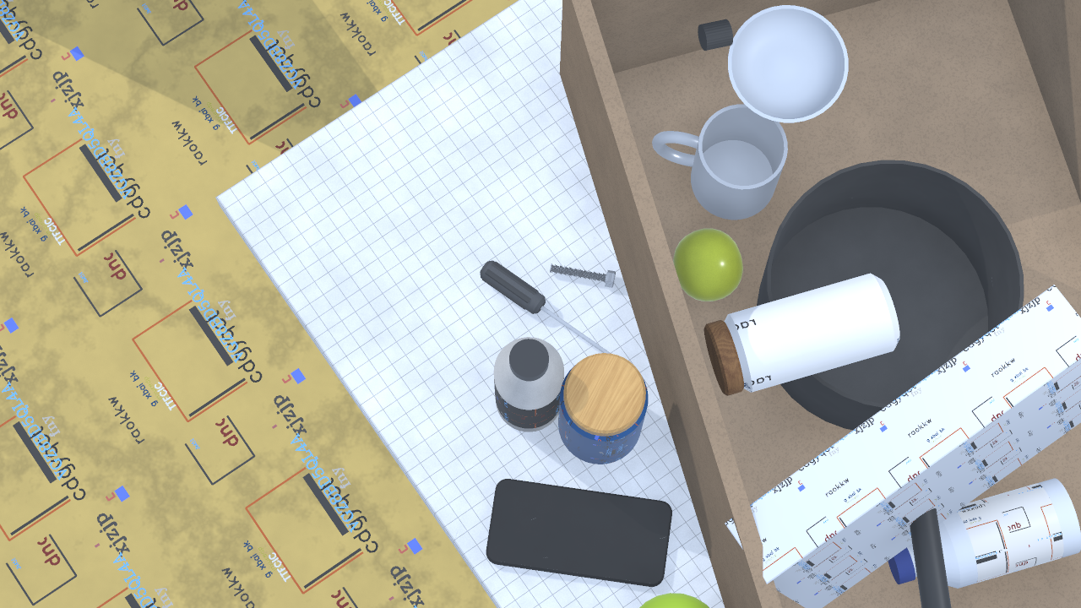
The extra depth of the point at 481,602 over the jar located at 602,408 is 3.4 feet.
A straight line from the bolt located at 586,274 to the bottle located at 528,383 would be 0.6 feet long.
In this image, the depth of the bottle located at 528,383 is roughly 5.7 feet.
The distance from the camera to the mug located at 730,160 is 6.2 feet.
